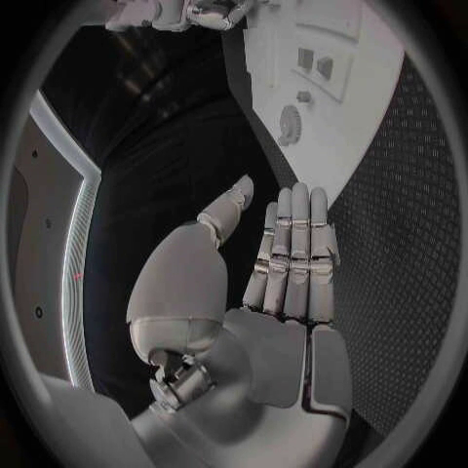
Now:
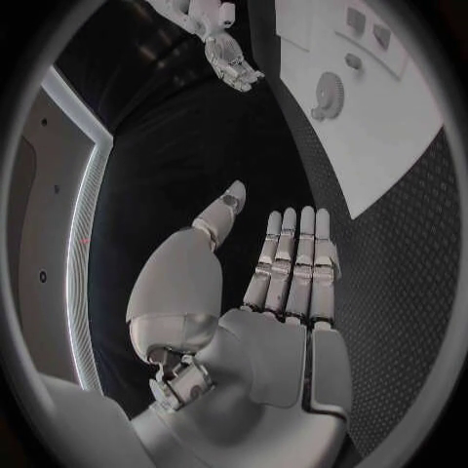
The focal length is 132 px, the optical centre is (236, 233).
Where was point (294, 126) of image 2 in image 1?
[268, 150]
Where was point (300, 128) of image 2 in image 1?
[272, 151]
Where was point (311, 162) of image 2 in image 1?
[283, 179]
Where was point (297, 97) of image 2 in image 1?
[267, 126]
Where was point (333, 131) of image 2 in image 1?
[297, 152]
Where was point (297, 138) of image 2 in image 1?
[271, 160]
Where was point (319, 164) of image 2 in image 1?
[289, 180]
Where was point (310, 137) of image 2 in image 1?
[280, 159]
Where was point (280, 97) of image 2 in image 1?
[254, 125]
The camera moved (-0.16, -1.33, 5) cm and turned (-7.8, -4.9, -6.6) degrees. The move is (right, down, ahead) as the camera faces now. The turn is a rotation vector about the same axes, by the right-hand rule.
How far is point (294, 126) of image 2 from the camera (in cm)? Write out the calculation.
Same point in image 1: (268, 150)
Lens distortion: too large to triangulate
Estimated depth ~ 32.2 cm
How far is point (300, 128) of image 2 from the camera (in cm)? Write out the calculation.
Same point in image 1: (272, 151)
Lens distortion: too large to triangulate
Estimated depth ~ 28.8 cm
